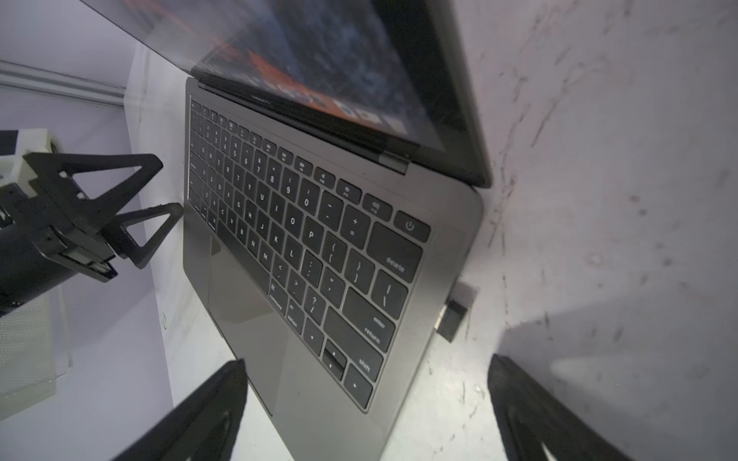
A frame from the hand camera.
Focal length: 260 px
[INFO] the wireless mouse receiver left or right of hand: right
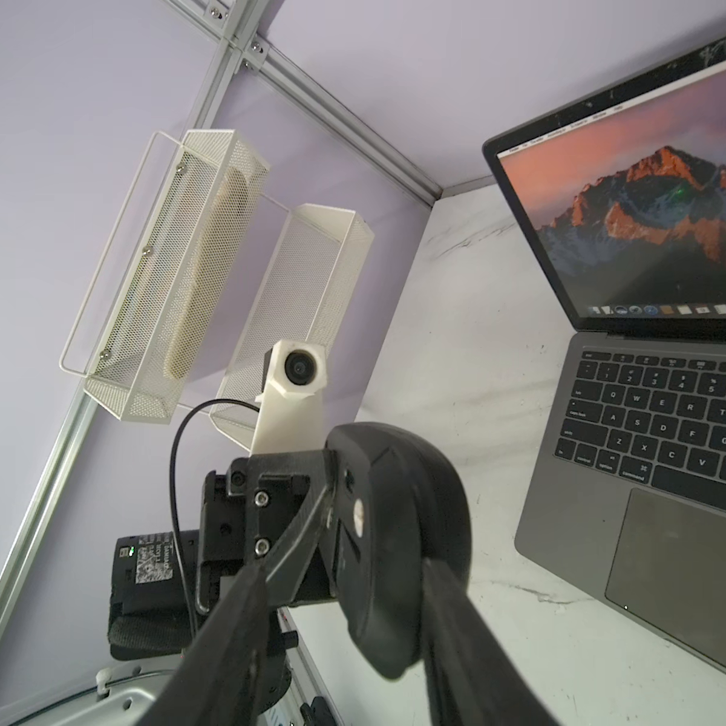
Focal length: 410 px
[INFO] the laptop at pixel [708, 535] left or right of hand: right
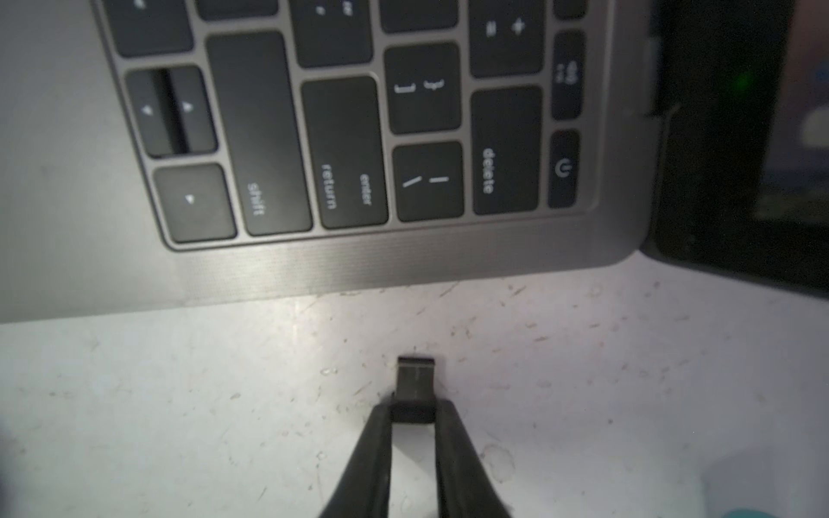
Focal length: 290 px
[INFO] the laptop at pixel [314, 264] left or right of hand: left
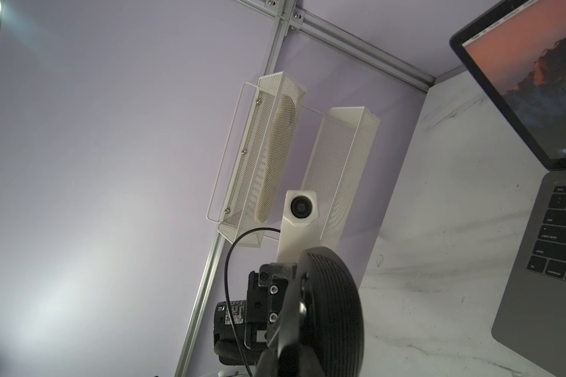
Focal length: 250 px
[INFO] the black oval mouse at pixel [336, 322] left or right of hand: right
